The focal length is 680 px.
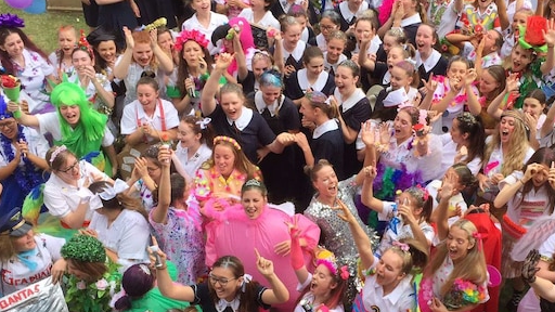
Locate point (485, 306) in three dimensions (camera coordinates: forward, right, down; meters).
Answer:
(5.08, 1.57, 1.13)

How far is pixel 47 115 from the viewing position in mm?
5516

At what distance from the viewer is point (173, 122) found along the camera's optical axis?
568 cm

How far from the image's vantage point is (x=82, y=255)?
413 centimetres

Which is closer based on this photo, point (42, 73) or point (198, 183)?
point (198, 183)

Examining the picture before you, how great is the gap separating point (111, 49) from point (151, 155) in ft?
5.71

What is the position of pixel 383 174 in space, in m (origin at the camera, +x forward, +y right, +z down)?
(5.20, 0.81, 0.15)

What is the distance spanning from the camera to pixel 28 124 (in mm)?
5497

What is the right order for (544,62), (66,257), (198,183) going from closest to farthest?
1. (66,257)
2. (198,183)
3. (544,62)

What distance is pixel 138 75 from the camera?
606 centimetres

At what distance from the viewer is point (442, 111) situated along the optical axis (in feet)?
18.1

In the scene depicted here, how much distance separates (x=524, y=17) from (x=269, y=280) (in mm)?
3675

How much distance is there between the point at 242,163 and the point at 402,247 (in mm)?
1377

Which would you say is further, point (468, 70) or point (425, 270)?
point (468, 70)

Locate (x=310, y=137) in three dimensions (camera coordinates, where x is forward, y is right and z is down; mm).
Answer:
(5588, 274, -156)

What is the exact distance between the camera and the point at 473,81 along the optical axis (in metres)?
5.52

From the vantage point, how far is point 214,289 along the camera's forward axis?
163 inches

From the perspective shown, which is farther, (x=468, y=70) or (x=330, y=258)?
(x=468, y=70)

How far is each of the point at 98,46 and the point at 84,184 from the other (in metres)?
1.70

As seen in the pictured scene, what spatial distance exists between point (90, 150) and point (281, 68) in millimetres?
1783

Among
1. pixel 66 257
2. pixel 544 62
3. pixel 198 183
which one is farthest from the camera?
pixel 544 62

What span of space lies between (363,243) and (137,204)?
5.04 feet

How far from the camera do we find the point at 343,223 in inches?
187
